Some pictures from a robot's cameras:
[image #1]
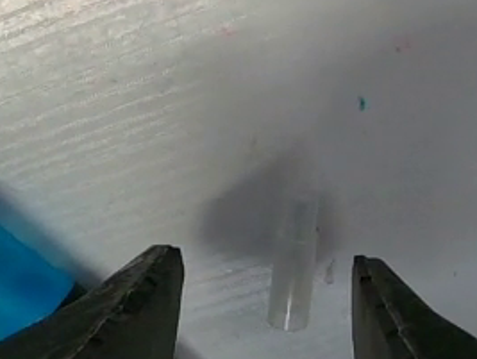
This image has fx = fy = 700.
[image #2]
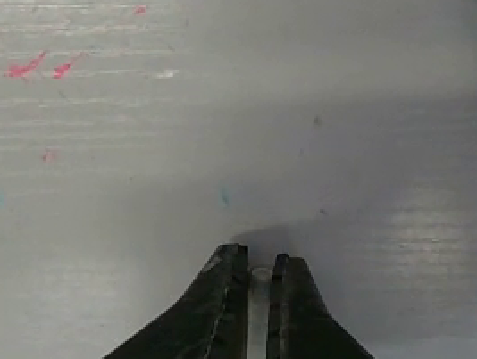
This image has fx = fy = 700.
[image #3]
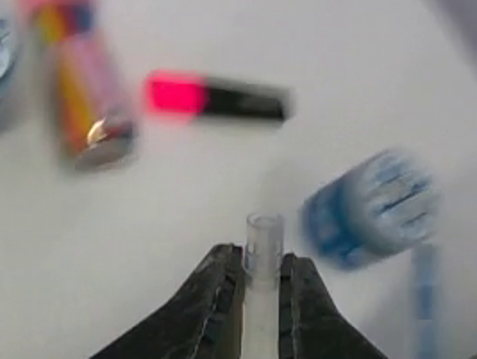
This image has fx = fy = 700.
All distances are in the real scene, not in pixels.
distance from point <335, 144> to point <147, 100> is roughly 14.7 centimetres
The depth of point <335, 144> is 52.2 centimetres.
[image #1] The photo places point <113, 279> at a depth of 12.5 centimetres.
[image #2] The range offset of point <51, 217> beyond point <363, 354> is 6.0 centimetres.
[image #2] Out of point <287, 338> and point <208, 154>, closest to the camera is point <287, 338>.
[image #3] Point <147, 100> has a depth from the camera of 45.7 centimetres.
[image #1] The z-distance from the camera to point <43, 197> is 16.7 centimetres.
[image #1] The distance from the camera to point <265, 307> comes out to 17.1 centimetres.
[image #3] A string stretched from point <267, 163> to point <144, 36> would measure 11.9 centimetres.
